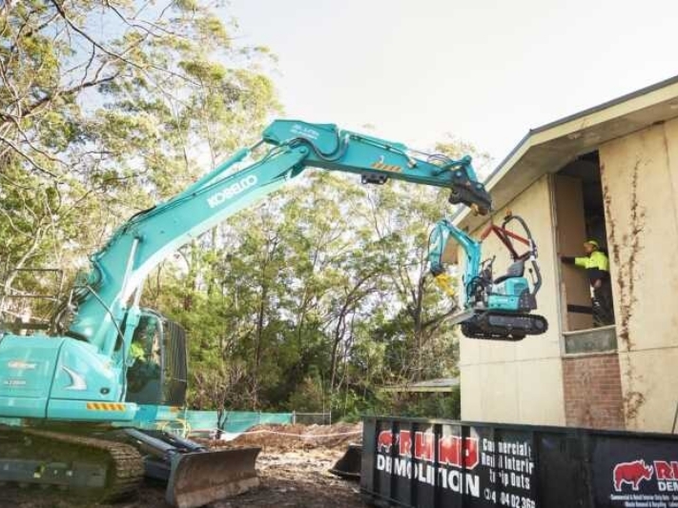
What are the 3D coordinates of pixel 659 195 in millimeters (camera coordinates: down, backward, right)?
(-795, -7510, 4378)

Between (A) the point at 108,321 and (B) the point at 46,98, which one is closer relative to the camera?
(A) the point at 108,321

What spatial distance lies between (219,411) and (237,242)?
42.8 ft

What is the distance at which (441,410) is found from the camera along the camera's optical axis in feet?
68.2

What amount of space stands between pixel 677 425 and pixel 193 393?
2272 centimetres

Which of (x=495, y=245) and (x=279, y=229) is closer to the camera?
(x=495, y=245)

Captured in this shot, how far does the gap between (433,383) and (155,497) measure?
18.3 meters

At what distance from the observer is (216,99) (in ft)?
84.4

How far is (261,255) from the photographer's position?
3266 centimetres

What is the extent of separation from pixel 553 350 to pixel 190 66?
1496 centimetres

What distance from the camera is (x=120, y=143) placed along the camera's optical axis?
15361 mm

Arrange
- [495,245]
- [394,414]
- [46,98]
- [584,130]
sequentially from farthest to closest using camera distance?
[394,414] > [46,98] > [495,245] > [584,130]

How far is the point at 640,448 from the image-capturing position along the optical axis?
4407mm

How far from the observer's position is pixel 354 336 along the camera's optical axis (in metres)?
33.7

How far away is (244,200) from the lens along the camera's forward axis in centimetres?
805

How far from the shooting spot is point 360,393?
32330mm

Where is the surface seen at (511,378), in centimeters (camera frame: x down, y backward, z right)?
(229, -1012, 317)

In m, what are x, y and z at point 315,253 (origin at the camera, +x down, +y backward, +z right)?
(-0.06, -33.37, -1.43)

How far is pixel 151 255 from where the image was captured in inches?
303

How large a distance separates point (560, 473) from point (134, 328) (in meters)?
5.89

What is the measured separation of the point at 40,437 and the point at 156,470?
69.2 inches

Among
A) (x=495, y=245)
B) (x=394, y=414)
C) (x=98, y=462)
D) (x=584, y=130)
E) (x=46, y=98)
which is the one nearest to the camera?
(x=98, y=462)

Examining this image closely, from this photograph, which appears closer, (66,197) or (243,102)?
(66,197)
